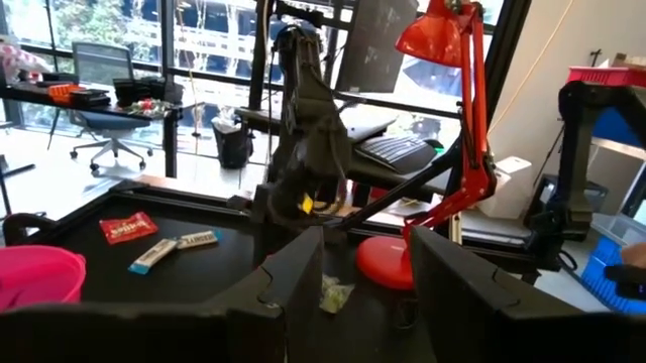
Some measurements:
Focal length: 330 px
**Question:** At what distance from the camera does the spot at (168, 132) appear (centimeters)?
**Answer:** 218.0 cm.

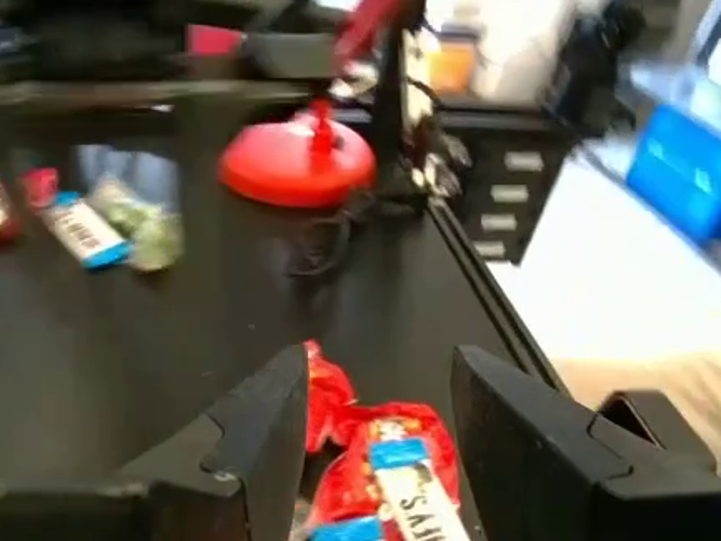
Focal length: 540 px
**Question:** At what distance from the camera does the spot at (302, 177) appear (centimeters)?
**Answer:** 45.6 cm.

